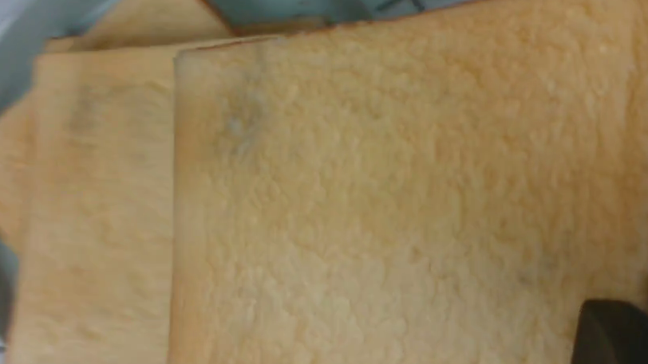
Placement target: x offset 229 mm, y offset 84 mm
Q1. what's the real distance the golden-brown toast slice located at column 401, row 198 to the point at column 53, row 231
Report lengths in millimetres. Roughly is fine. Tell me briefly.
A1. Around 185 mm.

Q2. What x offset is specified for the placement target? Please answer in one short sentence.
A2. The specified x offset is 229 mm.

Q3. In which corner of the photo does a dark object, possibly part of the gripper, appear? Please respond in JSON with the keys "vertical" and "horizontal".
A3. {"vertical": "bottom", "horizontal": "right"}

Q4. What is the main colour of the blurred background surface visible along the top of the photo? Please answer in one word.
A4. Grey

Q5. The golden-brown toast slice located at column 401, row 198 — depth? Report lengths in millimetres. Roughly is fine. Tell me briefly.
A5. Roughly 121 mm from the viewpoint.

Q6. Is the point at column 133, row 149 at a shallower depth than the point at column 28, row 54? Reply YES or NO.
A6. YES

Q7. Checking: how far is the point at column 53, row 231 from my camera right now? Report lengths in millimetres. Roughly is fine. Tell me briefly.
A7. Somewhere near 269 mm.

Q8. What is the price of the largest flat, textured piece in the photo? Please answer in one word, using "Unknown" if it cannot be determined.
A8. Unknown

